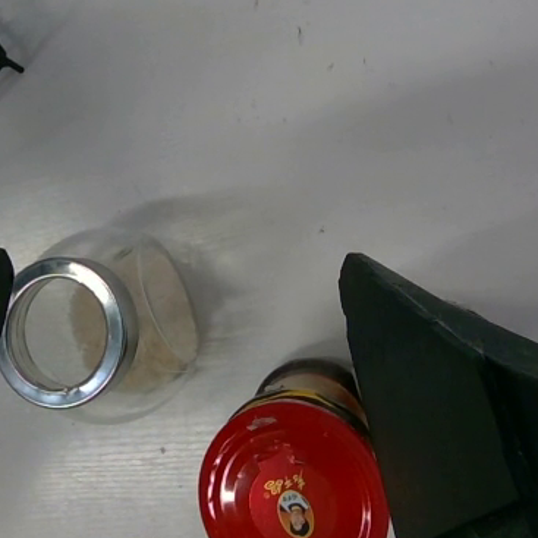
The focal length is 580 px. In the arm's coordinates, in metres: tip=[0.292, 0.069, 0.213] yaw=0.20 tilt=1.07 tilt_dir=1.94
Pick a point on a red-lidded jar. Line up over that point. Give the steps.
Red-lidded jar: at (290, 475)
Where the gripper would land: (288, 281)
Gap right in the picture ≈ 0.019 m
Gap up in the picture ≈ -0.068 m
Picture right, in the arm's axes = (cos(yaw), sin(yaw)) = (cos(0.20), sin(0.20)) = (0.980, 0.199)
Picture up, in the arm's axes = (-sin(yaw), cos(yaw)) = (-0.199, 0.980)
Move = gap right * picture right + gap up * picture up = 0.019 * (0.980, 0.199) + (-0.068) * (-0.199, 0.980) = (0.032, -0.063) m
Target = tip + move = (0.292, 0.069) + (0.032, -0.063) = (0.324, 0.006) m
Length of the move = sqrt(0.032^2 + (-0.063)^2) = 0.071 m
Lined up to begin with (within 0.02 m)? 0.071 >= 0.02, so no
